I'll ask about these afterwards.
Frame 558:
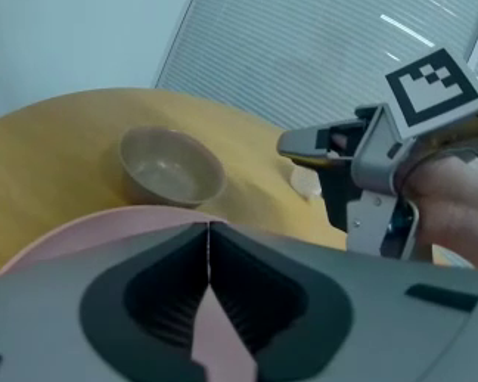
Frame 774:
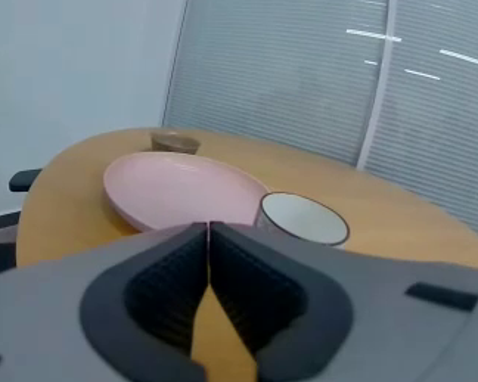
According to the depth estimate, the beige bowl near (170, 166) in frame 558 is 272 mm from the camera.
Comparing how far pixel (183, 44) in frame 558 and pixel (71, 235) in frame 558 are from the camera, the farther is pixel (183, 44) in frame 558.
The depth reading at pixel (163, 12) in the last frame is 926 mm.
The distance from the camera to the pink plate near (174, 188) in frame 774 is 356 mm.
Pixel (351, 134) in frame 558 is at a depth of 180 mm.
